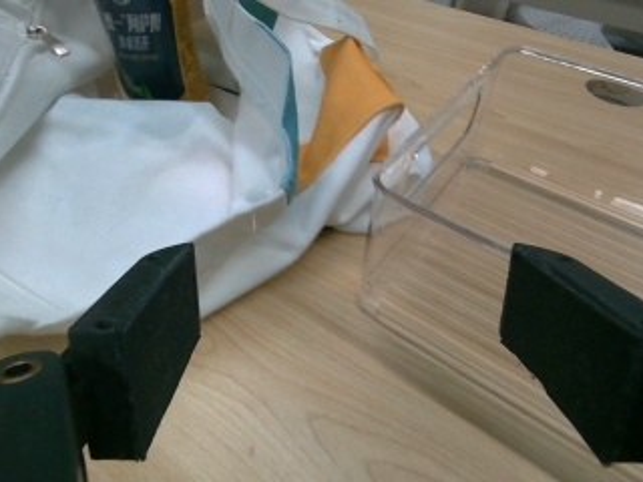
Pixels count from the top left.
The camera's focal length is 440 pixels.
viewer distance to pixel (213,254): 19cm
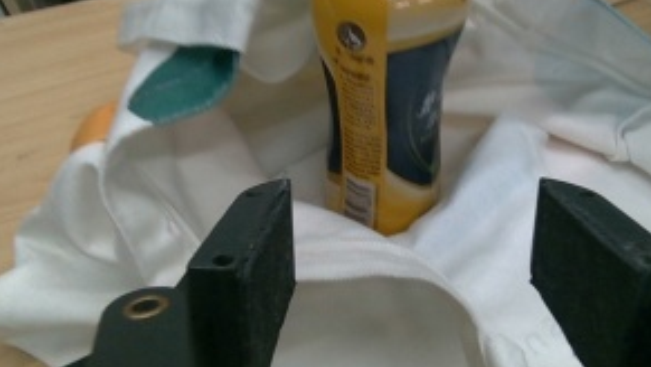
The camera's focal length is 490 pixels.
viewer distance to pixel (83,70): 38cm
